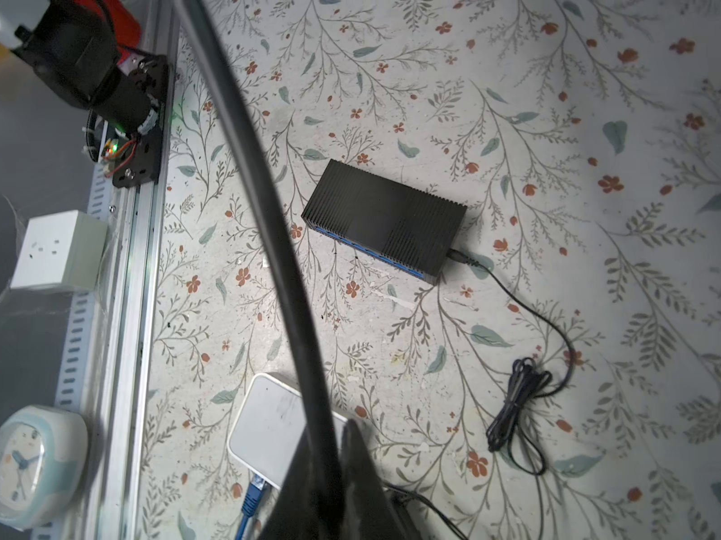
(1) When you look at this picture and think about how far things are from the camera, which would you say is nearer, the point at <434, 506> or the point at <587, 52>?
Solution: the point at <434, 506>
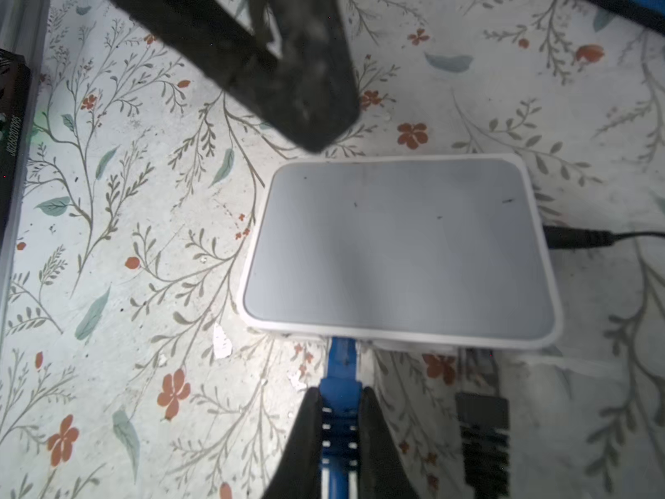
(2) When you look at this picture and think about how far things are from the camera, which would you say is nearer, the point at <205, 188> or the point at <146, 73>?
Solution: the point at <205, 188>
